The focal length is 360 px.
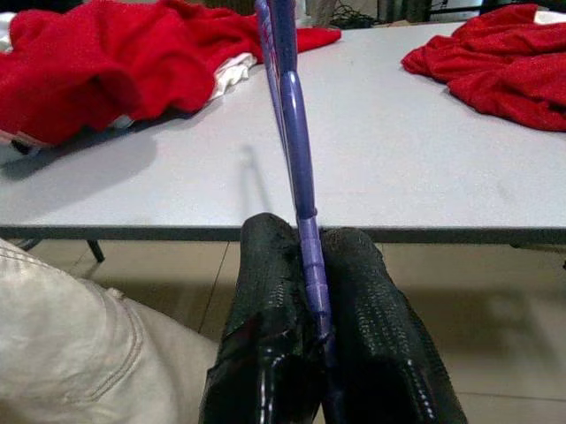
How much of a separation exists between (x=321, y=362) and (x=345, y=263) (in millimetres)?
21

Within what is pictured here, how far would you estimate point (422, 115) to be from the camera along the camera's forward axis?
348 millimetres

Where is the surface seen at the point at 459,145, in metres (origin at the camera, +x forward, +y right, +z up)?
(0.293, 0.145, 0.052)

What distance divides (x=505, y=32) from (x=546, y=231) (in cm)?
32.9

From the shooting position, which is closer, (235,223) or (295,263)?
(295,263)

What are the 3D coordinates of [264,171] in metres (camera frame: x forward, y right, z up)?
(0.288, -0.014, 0.029)

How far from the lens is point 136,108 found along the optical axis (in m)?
0.39

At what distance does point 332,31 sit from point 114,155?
19.37 inches

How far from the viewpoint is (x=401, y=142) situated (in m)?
0.31

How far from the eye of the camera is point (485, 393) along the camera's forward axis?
784 millimetres

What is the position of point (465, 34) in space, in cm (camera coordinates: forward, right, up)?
(47.5, 24.4, 23.3)

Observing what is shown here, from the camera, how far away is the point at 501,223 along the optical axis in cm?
21.5

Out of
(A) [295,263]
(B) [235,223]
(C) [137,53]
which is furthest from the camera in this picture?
(C) [137,53]

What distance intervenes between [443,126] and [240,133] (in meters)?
0.19

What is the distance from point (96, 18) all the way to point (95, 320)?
311 millimetres

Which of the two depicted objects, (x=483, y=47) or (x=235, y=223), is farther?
(x=483, y=47)

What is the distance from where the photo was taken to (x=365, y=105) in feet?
1.25

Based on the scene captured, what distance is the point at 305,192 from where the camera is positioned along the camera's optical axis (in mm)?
79

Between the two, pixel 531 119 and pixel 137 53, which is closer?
pixel 531 119

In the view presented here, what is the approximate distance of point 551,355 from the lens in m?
0.81

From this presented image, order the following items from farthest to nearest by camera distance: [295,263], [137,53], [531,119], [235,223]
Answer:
[137,53]
[531,119]
[235,223]
[295,263]

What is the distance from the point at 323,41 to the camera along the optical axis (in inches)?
24.85

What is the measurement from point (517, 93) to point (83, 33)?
1.369ft
